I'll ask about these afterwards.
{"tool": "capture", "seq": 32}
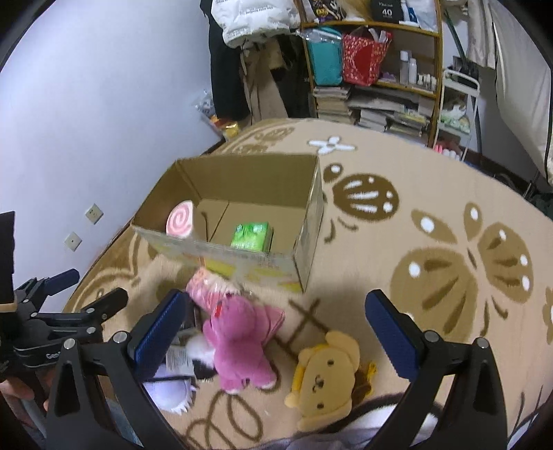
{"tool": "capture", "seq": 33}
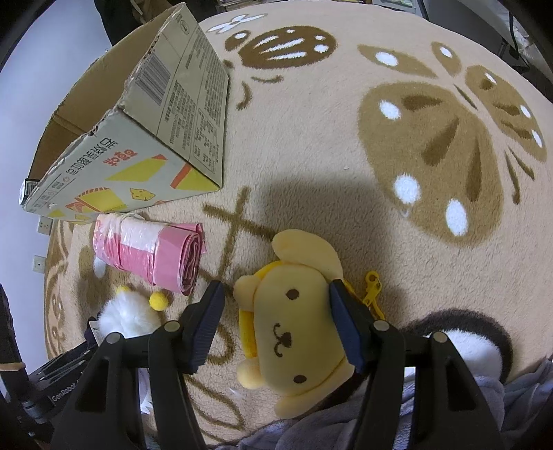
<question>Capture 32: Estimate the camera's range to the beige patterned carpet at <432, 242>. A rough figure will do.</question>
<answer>260 millimetres.</answer>
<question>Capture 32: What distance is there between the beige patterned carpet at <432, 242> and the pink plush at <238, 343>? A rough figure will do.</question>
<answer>300 millimetres.</answer>
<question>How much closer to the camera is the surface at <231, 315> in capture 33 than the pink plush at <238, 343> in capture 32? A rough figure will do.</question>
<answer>55 millimetres.</answer>
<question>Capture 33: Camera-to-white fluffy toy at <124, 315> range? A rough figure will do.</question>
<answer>126 millimetres.</answer>
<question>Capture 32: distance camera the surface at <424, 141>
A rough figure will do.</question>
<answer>873 millimetres.</answer>
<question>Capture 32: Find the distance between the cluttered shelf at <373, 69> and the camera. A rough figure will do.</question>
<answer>686 millimetres.</answer>
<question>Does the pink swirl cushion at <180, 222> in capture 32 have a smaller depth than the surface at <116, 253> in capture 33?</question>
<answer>No.</answer>
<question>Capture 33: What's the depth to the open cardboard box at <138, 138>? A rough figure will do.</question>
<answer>82 millimetres.</answer>
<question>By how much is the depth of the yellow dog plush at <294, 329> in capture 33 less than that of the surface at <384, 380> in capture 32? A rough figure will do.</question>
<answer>84 millimetres.</answer>
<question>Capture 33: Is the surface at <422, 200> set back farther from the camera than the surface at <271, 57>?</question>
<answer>No.</answer>
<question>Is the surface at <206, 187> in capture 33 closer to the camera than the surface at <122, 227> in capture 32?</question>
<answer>Yes.</answer>
